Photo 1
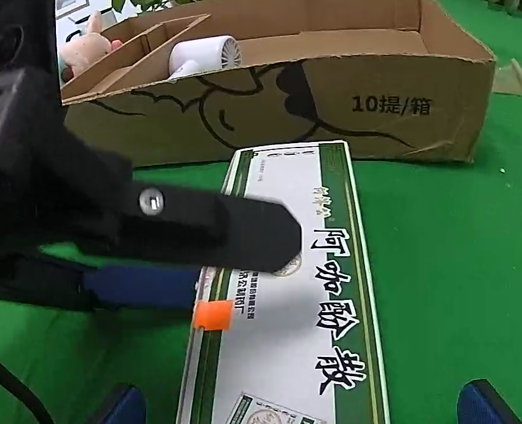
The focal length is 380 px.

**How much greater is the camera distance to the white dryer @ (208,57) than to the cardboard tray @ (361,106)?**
The offset in depth of the white dryer @ (208,57) relative to the cardboard tray @ (361,106) is 117mm.

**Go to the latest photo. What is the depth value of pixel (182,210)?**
The image puts pixel (182,210) at a depth of 90mm.

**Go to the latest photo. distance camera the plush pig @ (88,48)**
By my estimate, the plush pig @ (88,48) is 355mm from the camera.

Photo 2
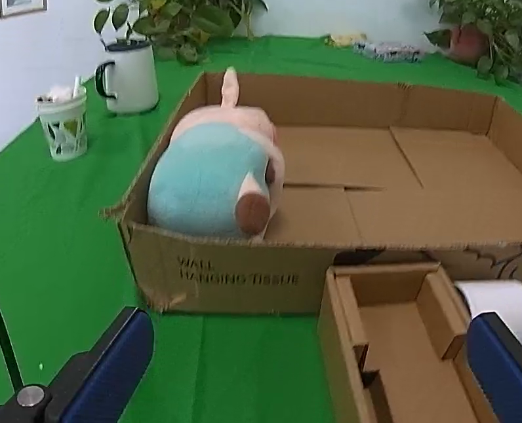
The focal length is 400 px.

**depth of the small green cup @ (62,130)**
From where the picture was taken, the small green cup @ (62,130) is about 446mm away.

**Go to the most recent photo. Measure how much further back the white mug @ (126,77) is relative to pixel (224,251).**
The distance from the camera to the white mug @ (126,77) minus the distance to pixel (224,251) comes out to 328mm.

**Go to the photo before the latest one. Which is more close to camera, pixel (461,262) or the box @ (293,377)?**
Comparing how far pixel (461,262) and the box @ (293,377) are from the camera, the nearer is the box @ (293,377).

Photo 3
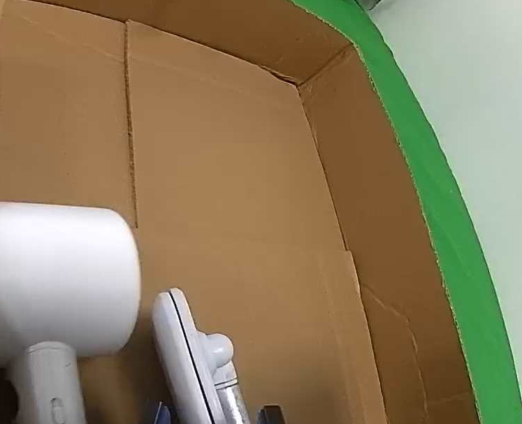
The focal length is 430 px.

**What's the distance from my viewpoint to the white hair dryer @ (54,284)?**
Measured from the camera, the white hair dryer @ (54,284) is 117mm away.

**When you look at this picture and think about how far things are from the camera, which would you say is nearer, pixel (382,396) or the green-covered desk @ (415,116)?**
For pixel (382,396) versus the green-covered desk @ (415,116), closer to the camera is pixel (382,396).

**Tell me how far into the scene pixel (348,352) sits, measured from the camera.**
From where the picture was taken, pixel (348,352) is about 272mm away.

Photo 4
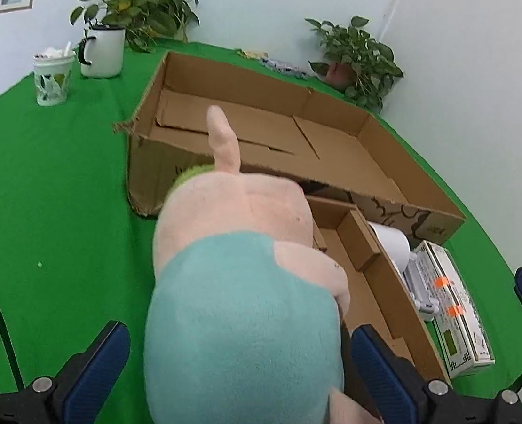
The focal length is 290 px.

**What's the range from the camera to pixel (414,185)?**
Measured from the camera, pixel (414,185) is 473mm away.

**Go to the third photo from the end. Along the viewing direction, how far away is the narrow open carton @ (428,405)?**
Measured from the camera, the narrow open carton @ (428,405) is 197mm away.

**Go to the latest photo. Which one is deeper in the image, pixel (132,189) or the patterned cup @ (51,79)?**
Between the patterned cup @ (51,79) and pixel (132,189), the object deeper in the scene is the patterned cup @ (51,79).

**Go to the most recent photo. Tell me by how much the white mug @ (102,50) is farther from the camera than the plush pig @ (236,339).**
Relative to the plush pig @ (236,339), the white mug @ (102,50) is further back by 326mm.

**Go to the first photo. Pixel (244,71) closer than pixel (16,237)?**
No

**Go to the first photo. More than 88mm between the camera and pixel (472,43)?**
Yes

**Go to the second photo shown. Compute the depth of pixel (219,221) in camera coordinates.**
Pixel (219,221) sits 252mm from the camera.

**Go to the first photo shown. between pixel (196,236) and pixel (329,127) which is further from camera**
Comparing how far pixel (196,236) and pixel (329,127) are from the camera, the farther is pixel (329,127).

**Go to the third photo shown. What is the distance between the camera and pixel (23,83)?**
The distance from the camera to pixel (23,83) comes out to 200mm.

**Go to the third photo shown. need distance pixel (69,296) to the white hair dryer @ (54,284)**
The 3D distance between pixel (69,296) and the white hair dryer @ (54,284) comes to 6mm.

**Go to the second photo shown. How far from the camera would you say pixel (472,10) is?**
The image puts pixel (472,10) at a depth of 918mm.

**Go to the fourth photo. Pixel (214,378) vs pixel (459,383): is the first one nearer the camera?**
Yes

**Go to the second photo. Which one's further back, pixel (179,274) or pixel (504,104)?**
Of the pair pixel (179,274) and pixel (504,104), the one farther out is pixel (504,104).

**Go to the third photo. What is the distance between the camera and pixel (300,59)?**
Pixel (300,59) sits 359mm from the camera.

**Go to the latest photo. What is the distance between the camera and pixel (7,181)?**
Looking through the camera, pixel (7,181) is about 195mm away.

